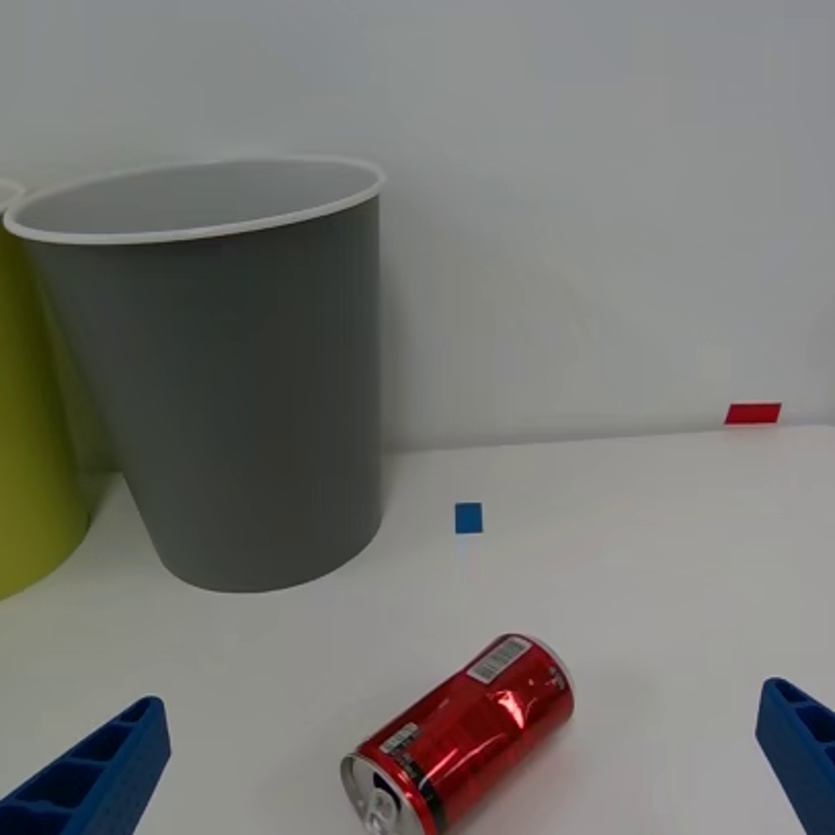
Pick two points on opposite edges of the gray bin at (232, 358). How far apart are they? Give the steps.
True size ≈ 27.4 cm
Edges: (193, 165), (193, 583)
Size in the image = 583 − 165 = 418 px
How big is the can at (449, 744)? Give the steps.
True size ≈ 11.3 cm
Edges: (366, 825), (549, 648)
Size in the image = √((549 − 366)² + (825 − 648)²) = 255 px
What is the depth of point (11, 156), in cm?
53.0
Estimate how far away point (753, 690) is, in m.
0.418
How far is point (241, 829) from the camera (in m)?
0.360
